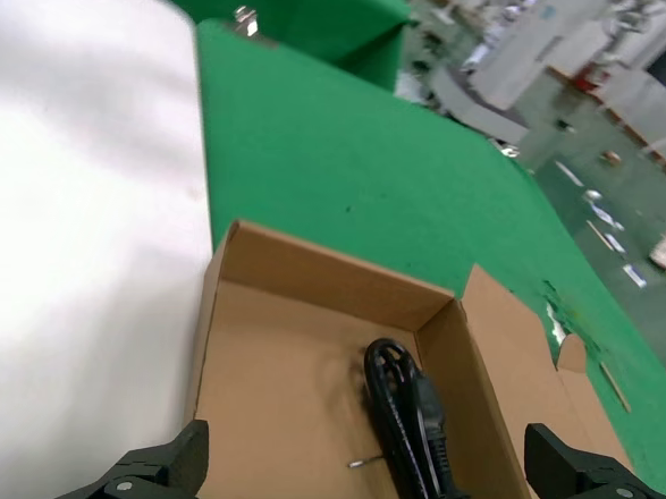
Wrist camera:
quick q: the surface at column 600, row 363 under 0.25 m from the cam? No.
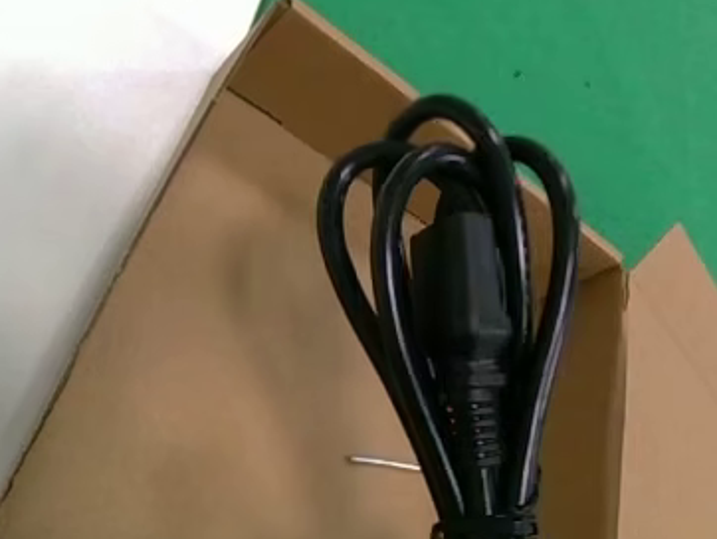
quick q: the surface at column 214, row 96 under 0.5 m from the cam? Yes.
